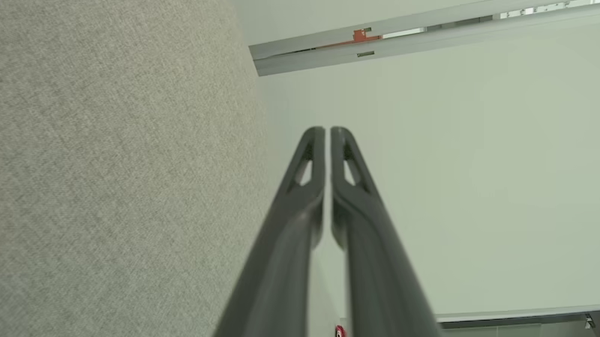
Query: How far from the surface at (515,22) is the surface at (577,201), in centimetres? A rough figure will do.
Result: 50cm
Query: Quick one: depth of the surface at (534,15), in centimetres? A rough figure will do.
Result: Around 62cm.
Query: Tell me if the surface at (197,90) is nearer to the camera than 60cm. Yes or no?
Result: yes
